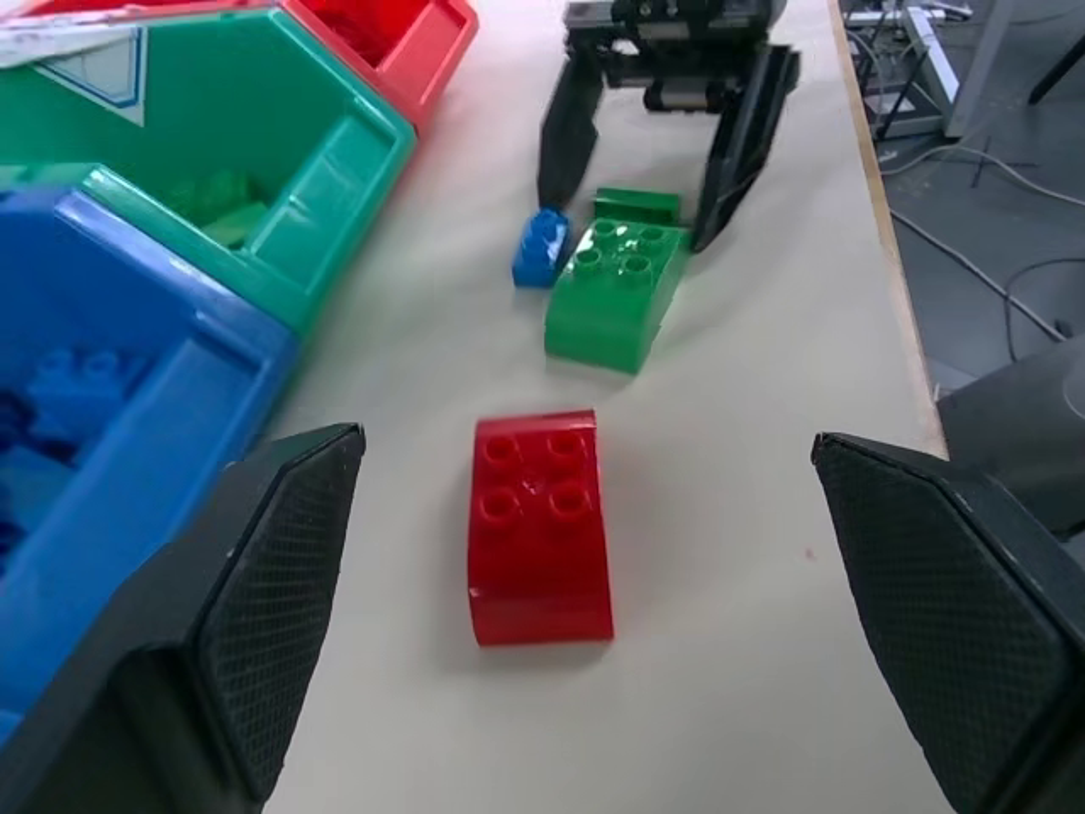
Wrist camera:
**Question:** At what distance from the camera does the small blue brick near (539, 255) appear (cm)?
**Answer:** approximately 23.8 cm

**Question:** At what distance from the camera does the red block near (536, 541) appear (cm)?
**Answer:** approximately 15.1 cm

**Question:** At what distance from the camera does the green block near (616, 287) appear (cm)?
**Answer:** approximately 20.8 cm

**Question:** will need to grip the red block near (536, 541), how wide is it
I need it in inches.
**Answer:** approximately 1.2 in

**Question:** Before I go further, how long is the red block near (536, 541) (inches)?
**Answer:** approximately 2.2 in

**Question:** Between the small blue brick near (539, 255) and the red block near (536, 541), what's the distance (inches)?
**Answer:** approximately 4.8 in

